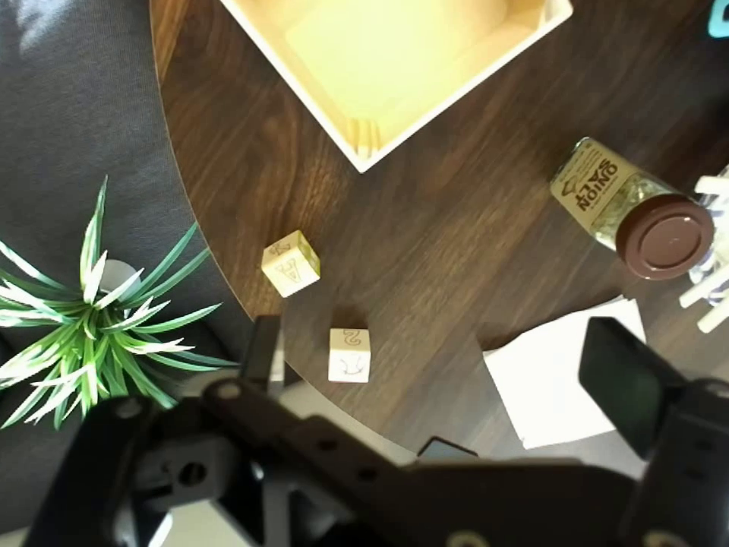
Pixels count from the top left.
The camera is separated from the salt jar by 30.0 centimetres.
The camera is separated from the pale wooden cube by 41.6 centimetres.
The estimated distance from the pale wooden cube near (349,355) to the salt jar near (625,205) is 20.8 centimetres.
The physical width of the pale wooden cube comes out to 3.1 centimetres.
